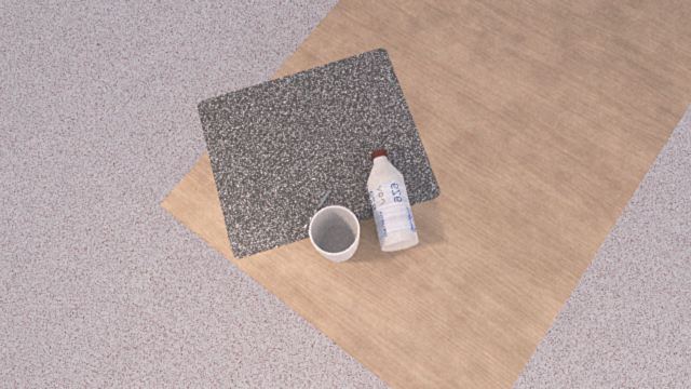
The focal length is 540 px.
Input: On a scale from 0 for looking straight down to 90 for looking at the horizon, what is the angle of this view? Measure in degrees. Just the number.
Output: 19
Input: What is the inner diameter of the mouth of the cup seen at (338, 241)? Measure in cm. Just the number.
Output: 8
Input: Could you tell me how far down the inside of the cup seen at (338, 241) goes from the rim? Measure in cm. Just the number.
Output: 9
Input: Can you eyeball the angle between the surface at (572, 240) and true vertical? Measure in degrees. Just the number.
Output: 90
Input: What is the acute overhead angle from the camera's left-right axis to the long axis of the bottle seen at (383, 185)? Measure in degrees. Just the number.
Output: 79
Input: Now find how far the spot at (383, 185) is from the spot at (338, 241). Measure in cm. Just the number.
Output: 13
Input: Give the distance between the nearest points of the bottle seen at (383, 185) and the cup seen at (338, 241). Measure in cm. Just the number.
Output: 3
